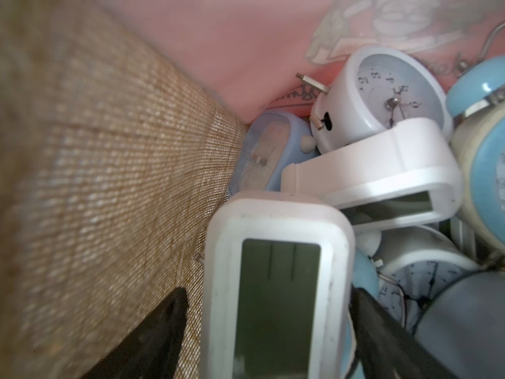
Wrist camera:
**From the camera, how far is the white rectangular digital alarm clock located at [280, 279]? Roughly is fine.**
approx. 0.07 metres

**quick one: wrist camera frame, up or down for the fingers to point at the white rectangular digital alarm clock located at [280, 279]**
up

